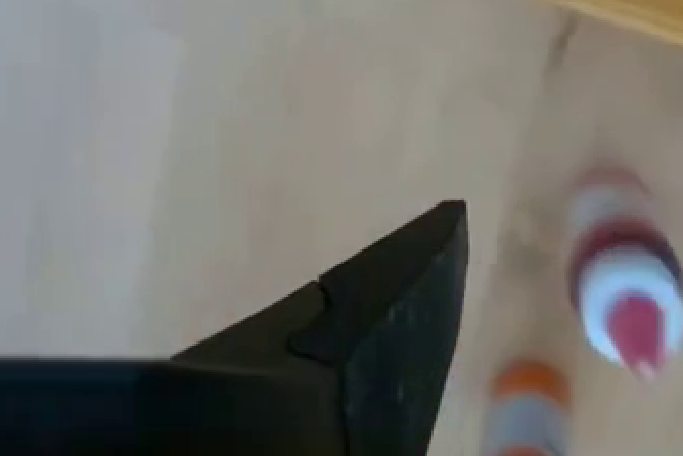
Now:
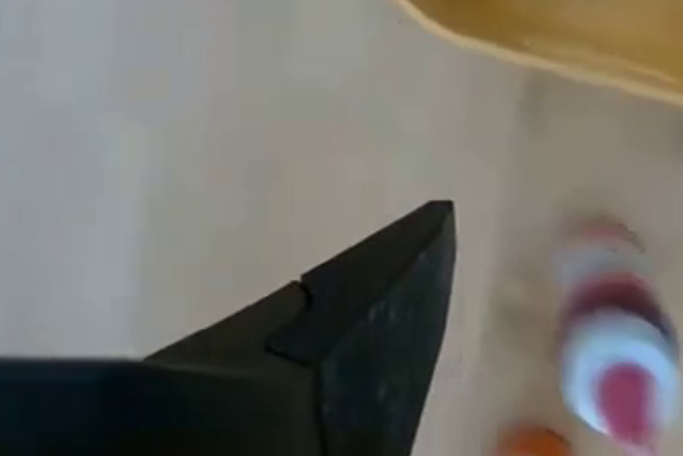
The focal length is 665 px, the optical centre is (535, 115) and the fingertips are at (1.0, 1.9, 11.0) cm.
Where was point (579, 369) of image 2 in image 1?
[590, 301]
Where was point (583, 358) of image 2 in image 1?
[594, 291]
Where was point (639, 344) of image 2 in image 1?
[650, 278]
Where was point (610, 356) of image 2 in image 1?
[622, 288]
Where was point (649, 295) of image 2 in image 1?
[659, 236]
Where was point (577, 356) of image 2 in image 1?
[588, 290]
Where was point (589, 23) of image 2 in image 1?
out of view
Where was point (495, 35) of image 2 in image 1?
out of view
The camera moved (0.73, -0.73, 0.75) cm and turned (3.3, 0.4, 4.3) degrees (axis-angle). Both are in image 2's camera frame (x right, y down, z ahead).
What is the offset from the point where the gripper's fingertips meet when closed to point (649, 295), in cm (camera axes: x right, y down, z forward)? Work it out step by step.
Match in image 1: (659, 236)
Lens distortion: small
Without the rotation = (659, 236) rotated by (-3.3, -0.4, -4.3) degrees = (666, 266)
Parallax in y = 266 − 295 = -29 px
Pixels from centre = 266 − 115 = 151 px
Depth = (focal length × move down − pixels from centre × move ahead) ÷ parallax = (665 × (-0.73) − 151 × 0.75) ÷ (-29) = (-485.45 − 113.25) ÷ (-29) = -598.7 ÷ (-29) = 20.6 cm
Right of the camera = (x − centre x) × depth ÷ focal length = (649 − 535) × 20.6 ÷ 665 = 3.5 cm
Down from the camera = (y − centre y) × depth ÷ focal length = (295 − 115) × 20.6 ÷ 665 = 5.6 cm
From the fingertips = (right, down, depth) − fingertips = (3.5, 5.6, 20.6) − (1.0, 1.9, 11.0) = (2.5, 3.7, 9.6) cm
Between the fingers? no
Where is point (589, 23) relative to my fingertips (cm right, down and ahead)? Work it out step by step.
Match in image 1: out of view, so can't triangulate
Estimated depth ≈ 24.6 cm
Right of the camera = (x − centre x) × depth ÷ focal length = (589 − 535) × 24.6 ÷ 665 = 2.0 cm
Down from the camera = (y − centre y) × depth ÷ focal length = (23 − 115) × 24.6 ÷ 665 = -3.4 cm
From the fingertips = (right, down, depth) − fingertips = (2.0, -3.4, 24.6) − (1.0, 1.9, 11.0) = (1.0, -5.3, 13.6) cm
Between the fingers? no
